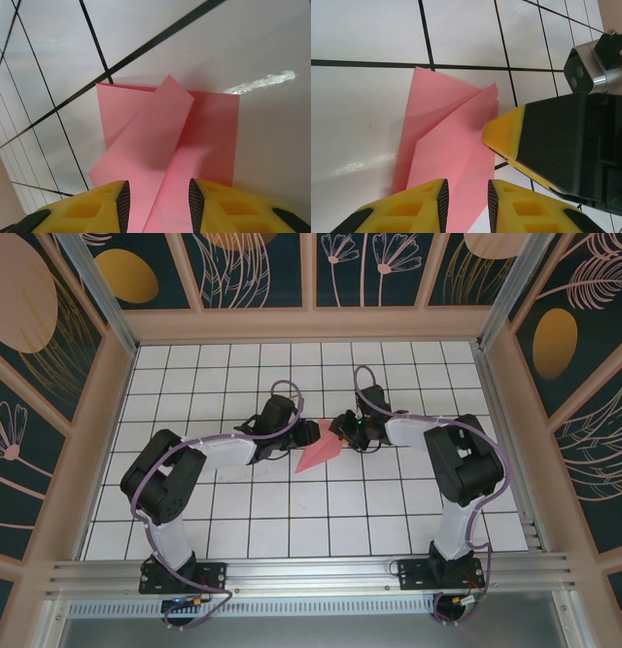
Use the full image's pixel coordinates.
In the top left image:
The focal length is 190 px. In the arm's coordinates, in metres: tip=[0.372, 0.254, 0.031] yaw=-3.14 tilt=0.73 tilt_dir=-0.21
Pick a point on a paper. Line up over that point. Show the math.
Paper: at (160, 126)
Spot straight below the gripper: (180, 173)
Gap right in the picture ≈ -0.009 m
Gap up in the picture ≈ 0.027 m
Picture right, in the arm's axes = (cos(yaw), sin(yaw)) = (cos(-3.14), sin(-3.14)) = (-1.000, -0.002)
Picture up, in the arm's axes = (-sin(yaw), cos(yaw)) = (0.002, -1.000)
Move = gap right × picture right + gap up × picture up = -0.009 × (-1.000, -0.002) + 0.027 × (0.002, -1.000) = (0.009, -0.027) m
Goal = tip + move = (0.372, 0.254) + (0.009, -0.027) = (0.381, 0.227) m
Distance to move = √(0.009² + (-0.027)²) = 0.028 m
Lined up already (within 0.02 m)? 0.028 ≥ 0.02, so no
